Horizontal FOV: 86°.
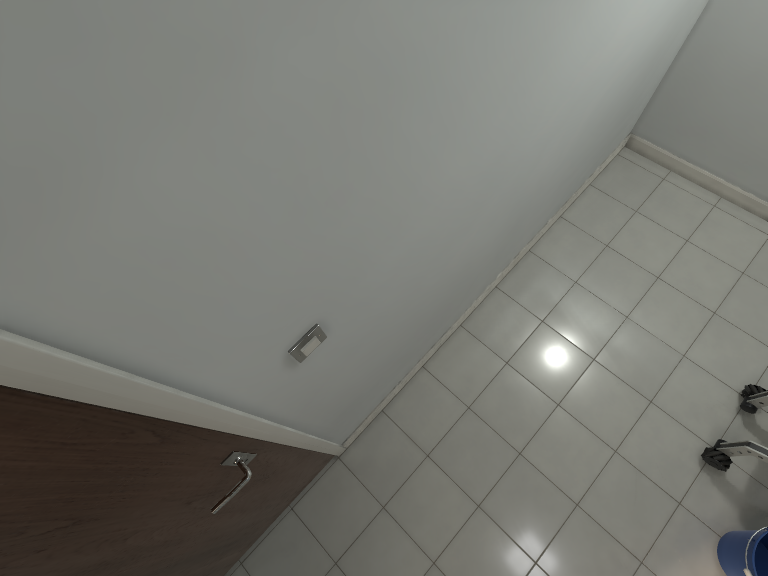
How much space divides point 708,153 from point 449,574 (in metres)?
2.523

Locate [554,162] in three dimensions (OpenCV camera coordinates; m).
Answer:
(0.651, -0.479, 1.562)

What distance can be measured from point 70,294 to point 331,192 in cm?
35.8

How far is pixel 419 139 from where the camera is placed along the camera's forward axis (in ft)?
2.393

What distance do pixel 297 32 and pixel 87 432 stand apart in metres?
0.582

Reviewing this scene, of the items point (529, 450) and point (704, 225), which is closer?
point (529, 450)

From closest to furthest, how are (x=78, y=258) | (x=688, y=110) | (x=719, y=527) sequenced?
1. (x=78, y=258)
2. (x=719, y=527)
3. (x=688, y=110)

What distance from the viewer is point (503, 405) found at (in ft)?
6.567

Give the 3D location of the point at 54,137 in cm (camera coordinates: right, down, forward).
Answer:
(-25.9, -11.8, 32.2)

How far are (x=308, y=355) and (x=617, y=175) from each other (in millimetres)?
2372

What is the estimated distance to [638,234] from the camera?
91.03 inches

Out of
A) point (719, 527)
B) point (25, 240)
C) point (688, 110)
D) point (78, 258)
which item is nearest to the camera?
point (25, 240)

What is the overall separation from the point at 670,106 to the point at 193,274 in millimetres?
2655

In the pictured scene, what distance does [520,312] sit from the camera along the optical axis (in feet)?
7.181

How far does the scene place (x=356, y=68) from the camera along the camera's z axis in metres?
0.512

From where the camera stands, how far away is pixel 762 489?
5.774 feet

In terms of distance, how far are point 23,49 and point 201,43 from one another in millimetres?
129

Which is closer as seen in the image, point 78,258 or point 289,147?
point 78,258

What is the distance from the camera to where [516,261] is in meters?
2.264

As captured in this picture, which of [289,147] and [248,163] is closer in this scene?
[248,163]

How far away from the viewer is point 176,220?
1.492ft

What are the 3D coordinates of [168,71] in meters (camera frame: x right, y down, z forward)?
(-0.186, -0.187, 0.353)

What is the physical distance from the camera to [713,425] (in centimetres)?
187.9
